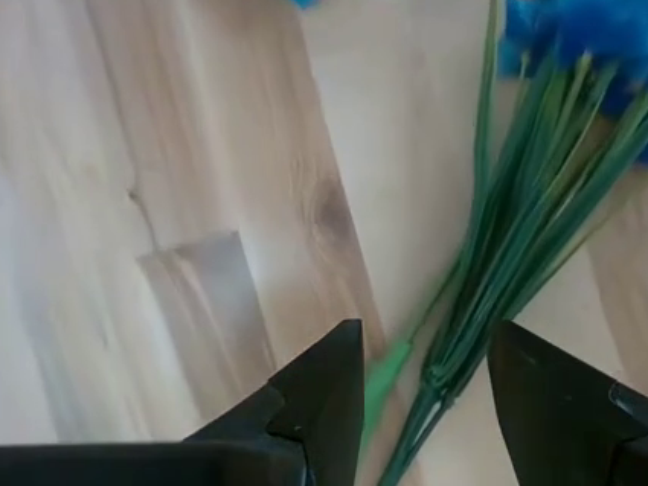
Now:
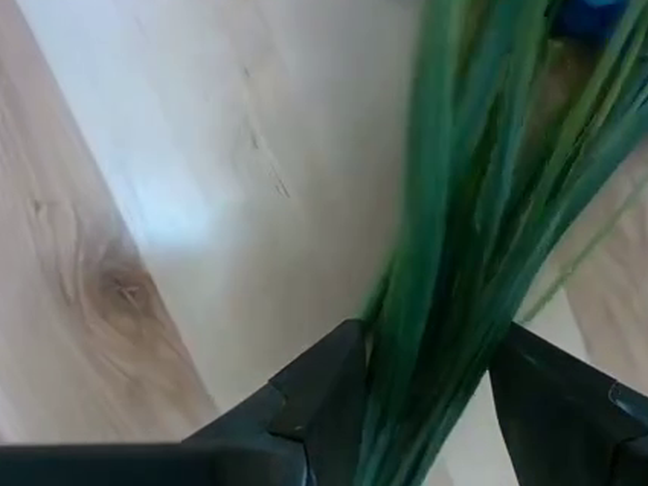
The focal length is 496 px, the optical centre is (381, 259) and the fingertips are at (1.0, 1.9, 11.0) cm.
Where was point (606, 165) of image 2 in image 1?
[600, 186]
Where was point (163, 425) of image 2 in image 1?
[341, 298]
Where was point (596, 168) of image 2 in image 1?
[594, 187]
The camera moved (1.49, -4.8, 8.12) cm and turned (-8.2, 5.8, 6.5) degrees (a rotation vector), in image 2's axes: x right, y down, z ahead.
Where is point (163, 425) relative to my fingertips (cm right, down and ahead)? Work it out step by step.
Match in image 1: (341, 298)
Lens distortion: small
Corrected for the turn = (341, 298) rotated by (8.2, -5.8, -6.5) degrees = (291, 234)
Disparity in y = 234 - 425 = -191 px
Pixels from centre = 234 - 259 = -25 px
Depth = (focal length · move down - pixels from centre · move ahead) / disparity = (496 · (-4.8) - (-25) · 8.12) / (-191) = (-2380.8 - (-203)) / (-191) = -2177.8 / (-191) = 11.4 cm
Right of the camera = (x - centre x) · depth / focal length = (163 - 381) · 11.4 / 496 = -5.0 cm
Down from the camera = (y - centre y) · depth / focal length = (425 - 259) · 11.4 / 496 = 3.8 cm
From the fingertips = (right, down, depth) - fingertips = (-5.0, 3.8, 11.4) - (1.0, 1.9, 11.0) = (-6.0, 1.9, 0.4) cm
Would the fingertips close on that exact spot? no
